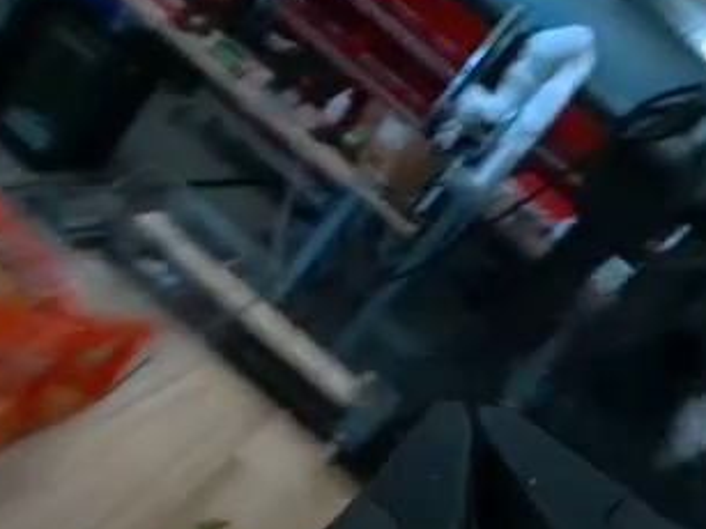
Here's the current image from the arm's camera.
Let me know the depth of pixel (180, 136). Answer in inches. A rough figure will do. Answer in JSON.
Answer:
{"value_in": 171}
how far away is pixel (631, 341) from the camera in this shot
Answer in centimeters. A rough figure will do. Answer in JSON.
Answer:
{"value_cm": 32}
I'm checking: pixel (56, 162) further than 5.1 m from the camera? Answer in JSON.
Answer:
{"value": false}
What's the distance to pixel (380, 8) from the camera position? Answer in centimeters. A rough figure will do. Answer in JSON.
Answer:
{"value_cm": 445}
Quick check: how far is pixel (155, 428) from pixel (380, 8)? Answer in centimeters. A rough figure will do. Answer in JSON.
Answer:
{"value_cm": 420}
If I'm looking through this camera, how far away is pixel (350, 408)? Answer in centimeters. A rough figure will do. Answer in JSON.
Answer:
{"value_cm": 80}
